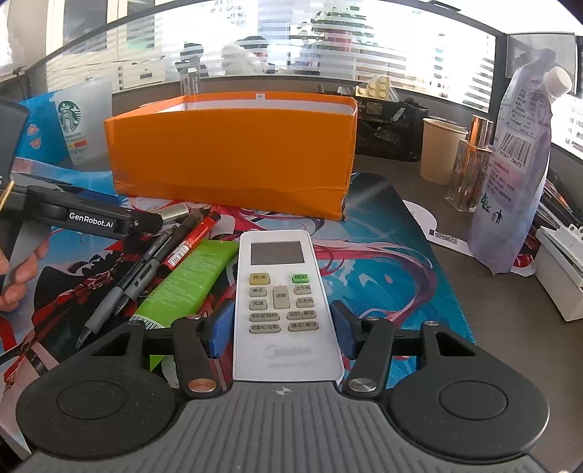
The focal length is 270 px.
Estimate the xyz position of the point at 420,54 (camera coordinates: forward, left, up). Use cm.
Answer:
(40.9, -29.0, 39.1)

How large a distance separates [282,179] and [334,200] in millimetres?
53

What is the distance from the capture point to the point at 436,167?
14.09 inches

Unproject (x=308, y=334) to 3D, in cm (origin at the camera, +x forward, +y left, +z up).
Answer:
(11.2, -1.2, -4.0)

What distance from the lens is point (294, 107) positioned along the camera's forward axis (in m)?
0.381

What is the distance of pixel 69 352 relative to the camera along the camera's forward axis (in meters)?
0.130

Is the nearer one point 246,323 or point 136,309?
point 246,323

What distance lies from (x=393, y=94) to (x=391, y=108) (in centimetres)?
6.0

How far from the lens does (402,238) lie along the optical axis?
23.9 cm

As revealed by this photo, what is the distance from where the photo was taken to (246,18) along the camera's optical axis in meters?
0.431

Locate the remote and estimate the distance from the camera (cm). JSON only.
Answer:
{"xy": [286, 302], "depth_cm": 13.0}

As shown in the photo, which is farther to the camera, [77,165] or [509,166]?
[77,165]

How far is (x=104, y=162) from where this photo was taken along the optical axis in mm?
452

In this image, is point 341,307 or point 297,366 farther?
point 341,307

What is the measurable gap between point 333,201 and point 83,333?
0.762 feet

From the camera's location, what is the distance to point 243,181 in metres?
0.258

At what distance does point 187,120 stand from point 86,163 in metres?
0.400

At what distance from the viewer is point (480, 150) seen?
0.821ft
